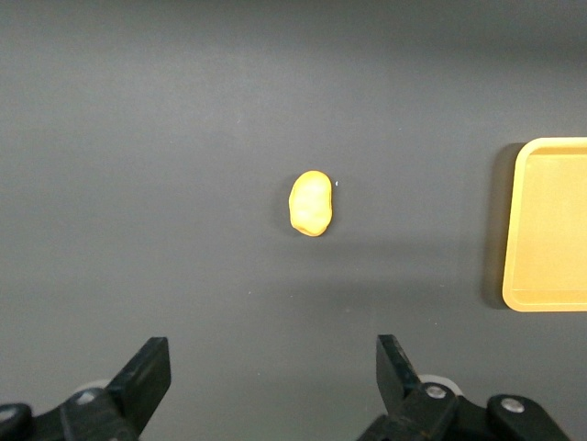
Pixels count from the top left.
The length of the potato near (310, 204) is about 9.4 centimetres.
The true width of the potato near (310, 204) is 6.4 centimetres.
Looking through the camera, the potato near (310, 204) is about 49.5 centimetres away.
